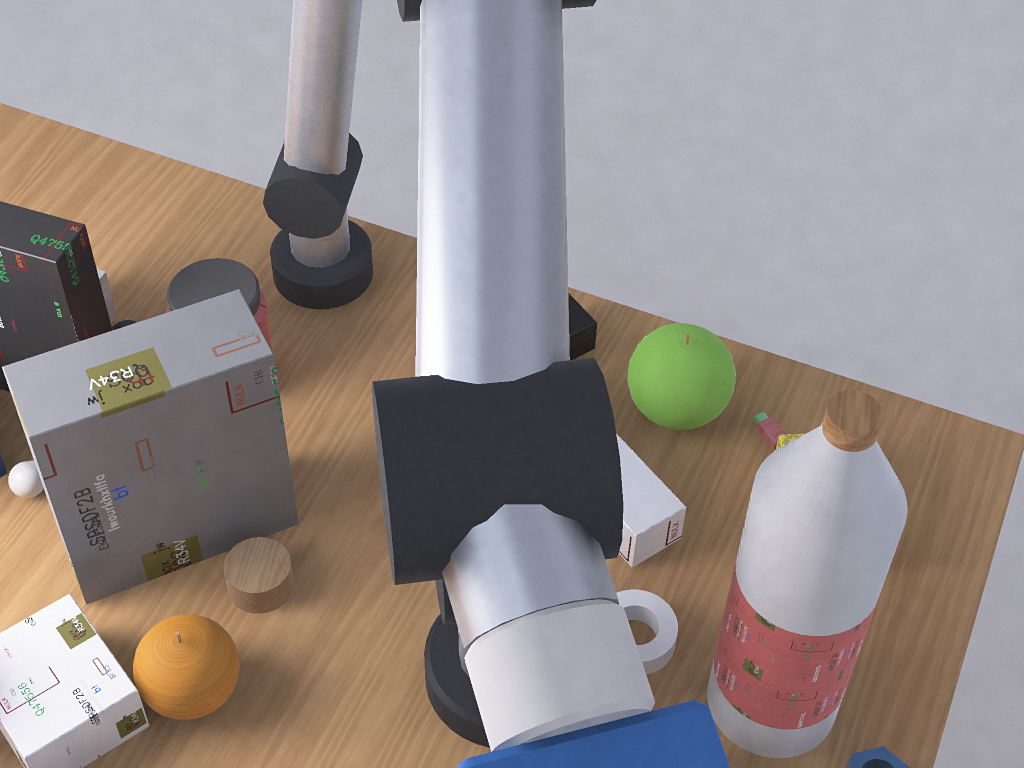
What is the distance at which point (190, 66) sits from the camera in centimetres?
275.5

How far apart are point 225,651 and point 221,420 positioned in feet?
0.497

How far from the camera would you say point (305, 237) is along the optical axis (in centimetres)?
125.6

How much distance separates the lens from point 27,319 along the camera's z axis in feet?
3.826

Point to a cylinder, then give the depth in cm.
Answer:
(259, 575), 111.4 cm

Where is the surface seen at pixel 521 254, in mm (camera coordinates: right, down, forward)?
(4, -54, 666)

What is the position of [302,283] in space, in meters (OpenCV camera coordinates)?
(-0.169, -0.081, 1.289)

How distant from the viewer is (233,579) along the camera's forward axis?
3.646ft

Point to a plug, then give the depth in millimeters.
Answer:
(768, 429), 1228 millimeters

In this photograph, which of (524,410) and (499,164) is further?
(499,164)

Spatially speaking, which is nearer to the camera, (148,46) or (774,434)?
(774,434)

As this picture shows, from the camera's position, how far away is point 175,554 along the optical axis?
113.2cm

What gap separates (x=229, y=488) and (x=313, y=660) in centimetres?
13.2

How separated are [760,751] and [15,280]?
612 mm

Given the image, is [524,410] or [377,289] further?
[377,289]

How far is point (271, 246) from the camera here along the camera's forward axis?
1315mm

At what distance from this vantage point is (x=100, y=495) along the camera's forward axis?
3.444 feet

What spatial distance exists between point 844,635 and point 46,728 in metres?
0.501

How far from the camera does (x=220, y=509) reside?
1.119 meters
